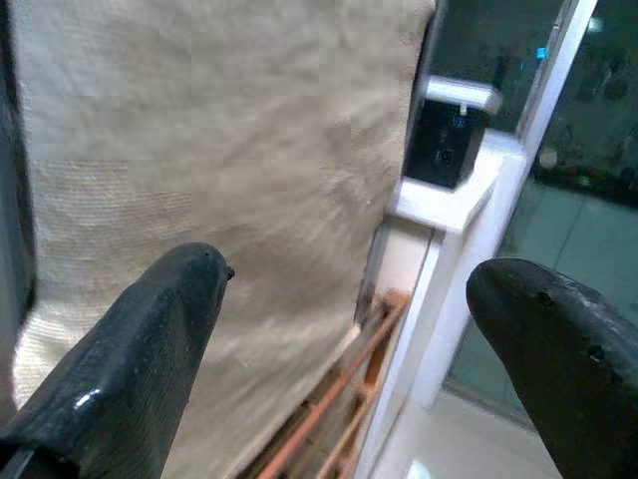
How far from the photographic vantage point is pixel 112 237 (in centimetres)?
14.6

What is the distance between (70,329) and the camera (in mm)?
153

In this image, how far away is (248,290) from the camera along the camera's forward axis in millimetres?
229

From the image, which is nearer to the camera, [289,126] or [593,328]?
[593,328]

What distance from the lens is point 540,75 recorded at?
0.865m

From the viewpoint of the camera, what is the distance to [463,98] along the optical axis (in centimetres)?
60.1

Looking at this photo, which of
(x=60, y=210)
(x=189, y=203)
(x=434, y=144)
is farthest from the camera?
(x=434, y=144)

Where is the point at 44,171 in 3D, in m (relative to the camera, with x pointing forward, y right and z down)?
(0.130, -0.089, -0.021)

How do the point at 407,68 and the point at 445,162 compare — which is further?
the point at 445,162

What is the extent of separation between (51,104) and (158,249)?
63 millimetres

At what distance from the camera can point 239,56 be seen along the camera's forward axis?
16.3 cm

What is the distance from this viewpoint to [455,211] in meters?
0.578

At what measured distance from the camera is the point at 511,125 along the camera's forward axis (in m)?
0.925

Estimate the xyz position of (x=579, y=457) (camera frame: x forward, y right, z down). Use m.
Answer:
(0.066, 0.044, 0.037)

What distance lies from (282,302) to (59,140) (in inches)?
6.87

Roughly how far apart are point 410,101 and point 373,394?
0.525 m

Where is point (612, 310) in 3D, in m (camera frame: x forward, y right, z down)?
(0.067, 0.050, 0.013)

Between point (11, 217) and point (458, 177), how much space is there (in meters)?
0.621

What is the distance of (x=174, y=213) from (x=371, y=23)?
18.1cm

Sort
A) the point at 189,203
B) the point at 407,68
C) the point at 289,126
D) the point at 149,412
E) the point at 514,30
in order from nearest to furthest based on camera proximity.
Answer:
the point at 149,412 < the point at 189,203 < the point at 289,126 < the point at 407,68 < the point at 514,30

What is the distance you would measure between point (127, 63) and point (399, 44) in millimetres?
243

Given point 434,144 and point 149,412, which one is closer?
point 149,412

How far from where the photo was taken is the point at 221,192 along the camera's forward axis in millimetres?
180
